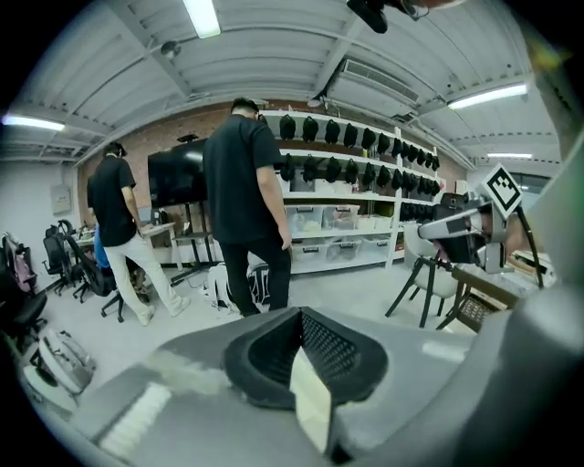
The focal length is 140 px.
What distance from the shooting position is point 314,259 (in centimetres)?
153.2

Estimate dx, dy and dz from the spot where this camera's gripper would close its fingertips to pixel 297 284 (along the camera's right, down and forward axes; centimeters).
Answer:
(1.5, 48.5, 140.9)

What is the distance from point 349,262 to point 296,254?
699 mm

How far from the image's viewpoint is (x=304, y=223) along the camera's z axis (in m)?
1.423

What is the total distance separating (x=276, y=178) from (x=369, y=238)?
145.1 cm

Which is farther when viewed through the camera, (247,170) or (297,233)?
(297,233)

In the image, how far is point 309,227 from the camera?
4.711 feet

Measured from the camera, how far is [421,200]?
5.199 feet

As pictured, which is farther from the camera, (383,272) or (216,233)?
(383,272)

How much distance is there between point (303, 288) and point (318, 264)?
32.5cm

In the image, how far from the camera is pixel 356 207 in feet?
4.631

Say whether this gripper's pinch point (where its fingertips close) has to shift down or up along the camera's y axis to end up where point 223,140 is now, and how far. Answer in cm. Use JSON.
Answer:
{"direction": "up", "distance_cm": 51.0}

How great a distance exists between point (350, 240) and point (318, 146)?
1.350 meters

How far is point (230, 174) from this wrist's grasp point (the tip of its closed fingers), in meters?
0.666

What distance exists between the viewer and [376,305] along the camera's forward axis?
1132 millimetres

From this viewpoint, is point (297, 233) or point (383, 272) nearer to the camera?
point (297, 233)

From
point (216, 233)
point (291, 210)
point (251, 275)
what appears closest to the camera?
point (216, 233)

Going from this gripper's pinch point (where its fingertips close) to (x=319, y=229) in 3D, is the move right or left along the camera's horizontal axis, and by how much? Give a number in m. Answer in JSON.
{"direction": "right", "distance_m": 0.257}

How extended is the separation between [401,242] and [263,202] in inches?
89.15

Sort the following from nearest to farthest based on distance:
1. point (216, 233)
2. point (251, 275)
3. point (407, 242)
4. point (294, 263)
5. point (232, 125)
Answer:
point (232, 125) < point (216, 233) < point (407, 242) < point (251, 275) < point (294, 263)

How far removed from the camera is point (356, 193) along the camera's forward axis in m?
1.400

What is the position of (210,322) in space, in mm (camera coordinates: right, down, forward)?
(-719, 728, 951)

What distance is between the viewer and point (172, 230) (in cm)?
158.1

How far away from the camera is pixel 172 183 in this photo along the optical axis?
1.209 meters

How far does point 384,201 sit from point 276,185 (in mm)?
2000

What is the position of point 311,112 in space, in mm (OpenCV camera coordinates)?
(222, -1668, 1466)

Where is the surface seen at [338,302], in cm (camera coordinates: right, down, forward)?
(41.4, 63.2, 122.2)
